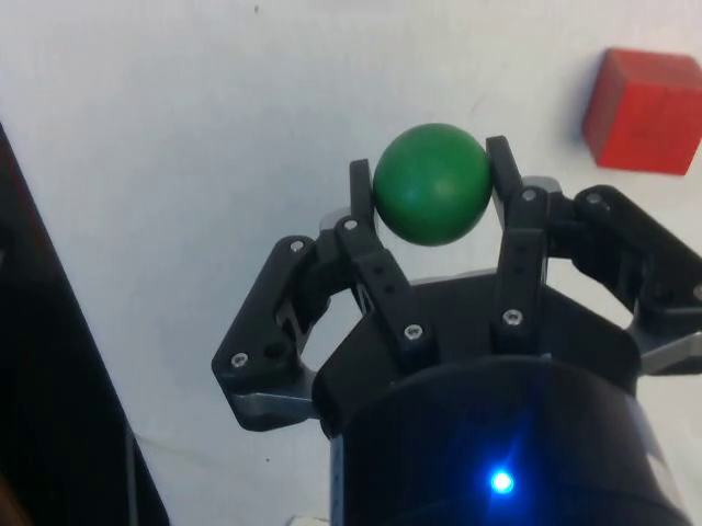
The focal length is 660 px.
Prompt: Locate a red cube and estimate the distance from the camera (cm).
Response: (644, 112), 34cm

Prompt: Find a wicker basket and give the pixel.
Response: I can't see the wicker basket here.

